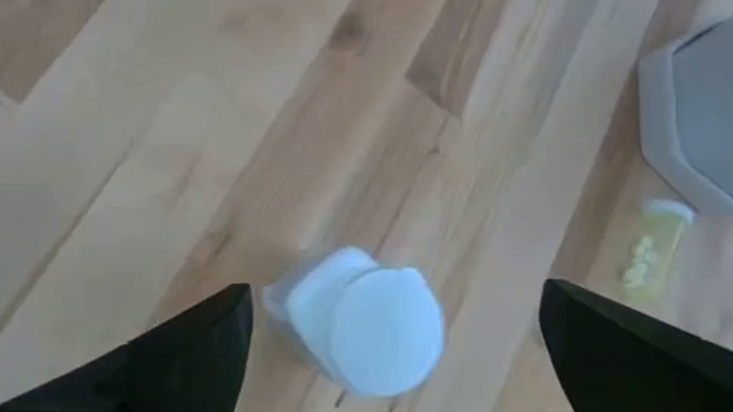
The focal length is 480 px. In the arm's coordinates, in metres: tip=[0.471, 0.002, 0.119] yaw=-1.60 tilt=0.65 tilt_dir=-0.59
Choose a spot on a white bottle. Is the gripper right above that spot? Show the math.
White bottle: at (361, 322)
Where the gripper would land: (340, 306)
Gap right in the picture ≈ 0.007 m
Gap up in the picture ≈ -0.005 m
Picture right, in the arm's axes = (cos(yaw), sin(yaw)) = (cos(-1.60), sin(-1.60)) = (-0.029, -1.000)
Picture up, in the arm's axes = (-sin(yaw), cos(yaw)) = (1.000, -0.029)
Move = gap right * picture right + gap up * picture up = 0.007 * (-0.029, -1.000) + (-0.005) * (1.000, -0.029) = (-0.005, -0.007) m
Target = tip + move = (0.471, 0.002) + (-0.005, -0.007) = (0.466, -0.005) m
Length of the move = sqrt((-0.005)^2 + (-0.007)^2) = 0.009 m
Lined up (within 0.02 m)? 0.009 < 0.02, so yes
